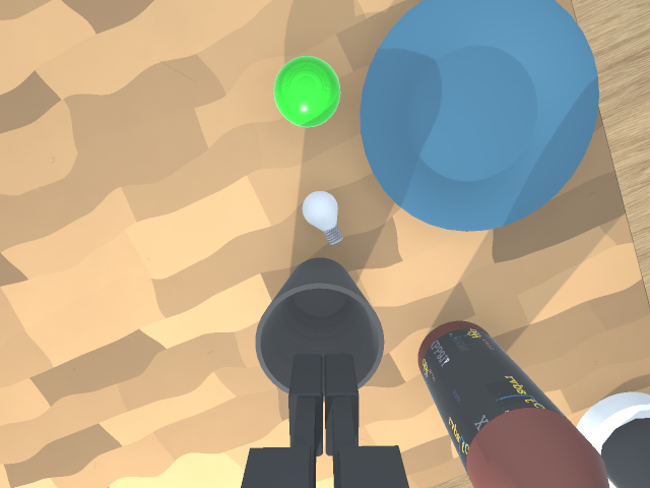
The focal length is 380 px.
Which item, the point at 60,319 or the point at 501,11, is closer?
the point at 501,11

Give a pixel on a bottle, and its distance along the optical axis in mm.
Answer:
(503, 416), 207 mm

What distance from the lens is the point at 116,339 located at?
318mm

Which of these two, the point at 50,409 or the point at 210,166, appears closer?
the point at 210,166

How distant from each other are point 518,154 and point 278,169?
0.179 meters

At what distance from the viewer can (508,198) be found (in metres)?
0.282

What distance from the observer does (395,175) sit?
0.908 ft

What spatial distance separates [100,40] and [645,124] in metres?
1.305

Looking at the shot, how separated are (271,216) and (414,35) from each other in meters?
0.161

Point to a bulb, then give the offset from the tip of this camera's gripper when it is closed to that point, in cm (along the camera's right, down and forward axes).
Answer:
(323,215), offset (-0.1, -7.5, 11.8)

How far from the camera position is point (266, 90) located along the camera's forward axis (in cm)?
27.5

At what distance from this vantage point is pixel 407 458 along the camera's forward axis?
0.347 metres

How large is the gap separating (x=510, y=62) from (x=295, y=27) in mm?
153

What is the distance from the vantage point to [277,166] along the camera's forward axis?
287mm

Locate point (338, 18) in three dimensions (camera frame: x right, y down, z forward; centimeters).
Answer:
(1.0, -15.6, 26.4)

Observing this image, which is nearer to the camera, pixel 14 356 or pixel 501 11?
pixel 501 11

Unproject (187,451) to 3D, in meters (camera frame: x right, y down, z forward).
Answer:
(-0.124, 0.188, 0.344)

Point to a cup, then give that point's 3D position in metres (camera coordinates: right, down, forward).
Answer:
(319,323), at (-0.004, 0.063, 0.300)

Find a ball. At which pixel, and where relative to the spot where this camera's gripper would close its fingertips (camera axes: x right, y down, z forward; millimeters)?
(307, 92), offset (-10, -148, 82)

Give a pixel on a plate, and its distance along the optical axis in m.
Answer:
[478,110], 0.275 m

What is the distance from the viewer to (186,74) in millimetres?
272

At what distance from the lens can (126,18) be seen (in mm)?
263
